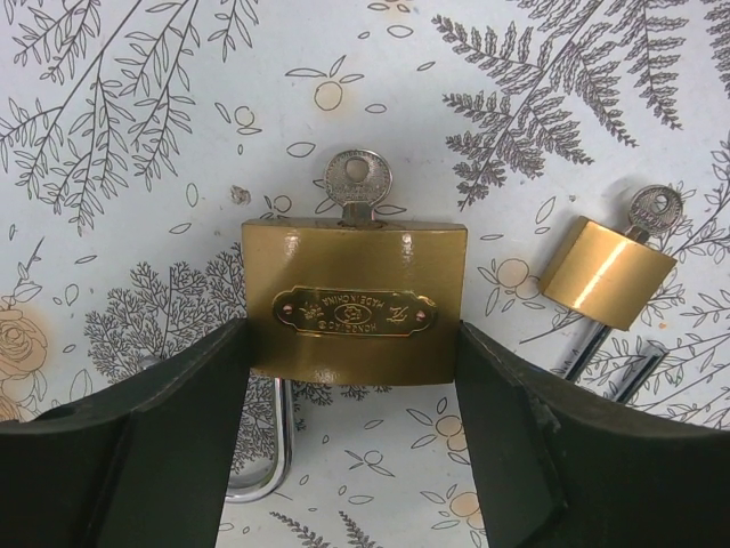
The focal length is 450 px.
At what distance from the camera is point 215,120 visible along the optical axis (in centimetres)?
13.6

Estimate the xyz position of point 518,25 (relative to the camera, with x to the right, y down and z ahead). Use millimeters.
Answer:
(45, -70, 123)

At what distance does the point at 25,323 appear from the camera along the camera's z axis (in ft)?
0.532

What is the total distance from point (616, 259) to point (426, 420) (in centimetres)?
8.3

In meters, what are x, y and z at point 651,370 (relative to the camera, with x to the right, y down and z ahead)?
(0.098, 0.031, 0.147)

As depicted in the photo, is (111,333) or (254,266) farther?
(111,333)

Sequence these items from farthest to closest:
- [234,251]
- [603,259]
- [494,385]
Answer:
[234,251] > [603,259] > [494,385]

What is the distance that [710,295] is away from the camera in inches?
5.59

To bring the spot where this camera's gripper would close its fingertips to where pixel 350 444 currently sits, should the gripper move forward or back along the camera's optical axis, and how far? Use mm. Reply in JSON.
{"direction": "forward", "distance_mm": 19}

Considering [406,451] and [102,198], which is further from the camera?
[406,451]

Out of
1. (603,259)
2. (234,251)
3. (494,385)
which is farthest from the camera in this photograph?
(234,251)

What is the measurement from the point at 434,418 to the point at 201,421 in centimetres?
9.0

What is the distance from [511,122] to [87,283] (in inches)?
5.90

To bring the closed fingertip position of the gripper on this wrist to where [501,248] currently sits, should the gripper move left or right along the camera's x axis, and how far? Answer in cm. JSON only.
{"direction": "right", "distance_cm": 4.7}

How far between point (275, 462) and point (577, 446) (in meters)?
0.130

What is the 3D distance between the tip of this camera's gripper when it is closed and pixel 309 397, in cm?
3.3

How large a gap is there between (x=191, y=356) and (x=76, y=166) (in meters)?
0.083

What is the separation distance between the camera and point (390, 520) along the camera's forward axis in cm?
17.8

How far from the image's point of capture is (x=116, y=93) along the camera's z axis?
0.136m

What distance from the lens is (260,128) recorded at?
5.36 inches

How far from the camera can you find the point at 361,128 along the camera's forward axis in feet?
0.440

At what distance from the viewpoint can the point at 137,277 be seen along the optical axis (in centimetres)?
15.4

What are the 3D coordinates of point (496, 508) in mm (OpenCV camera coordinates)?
(33, 54, 104)

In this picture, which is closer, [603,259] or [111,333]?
[603,259]

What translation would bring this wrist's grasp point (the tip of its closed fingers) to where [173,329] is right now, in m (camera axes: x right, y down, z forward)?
(-0.063, 0.000, 0.009)

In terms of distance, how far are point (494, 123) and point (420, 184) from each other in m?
0.028

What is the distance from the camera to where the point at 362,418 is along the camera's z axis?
0.164 meters
